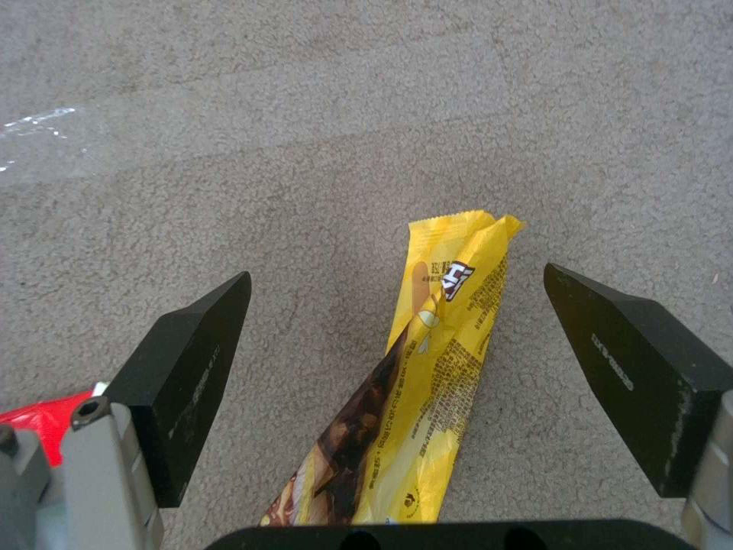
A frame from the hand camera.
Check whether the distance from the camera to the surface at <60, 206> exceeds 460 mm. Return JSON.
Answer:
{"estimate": false}
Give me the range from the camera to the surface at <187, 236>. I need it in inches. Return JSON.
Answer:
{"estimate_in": 8.9}
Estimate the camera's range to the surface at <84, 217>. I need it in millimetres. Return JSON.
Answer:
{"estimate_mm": 240}
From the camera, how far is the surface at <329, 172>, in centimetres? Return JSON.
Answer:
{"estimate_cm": 22.5}
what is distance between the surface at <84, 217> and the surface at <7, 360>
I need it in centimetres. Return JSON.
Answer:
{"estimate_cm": 7.7}
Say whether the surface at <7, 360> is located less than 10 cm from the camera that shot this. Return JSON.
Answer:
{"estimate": false}
